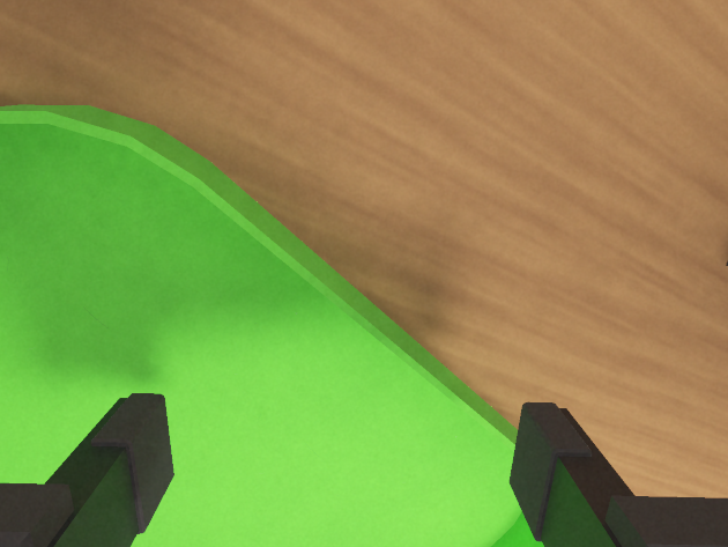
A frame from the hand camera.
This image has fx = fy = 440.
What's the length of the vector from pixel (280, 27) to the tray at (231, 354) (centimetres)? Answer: About 9.4 cm.
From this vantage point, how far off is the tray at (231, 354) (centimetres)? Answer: I'd say 13.8 cm.
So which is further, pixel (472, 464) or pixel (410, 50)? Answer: Pixel (472, 464) is deeper.
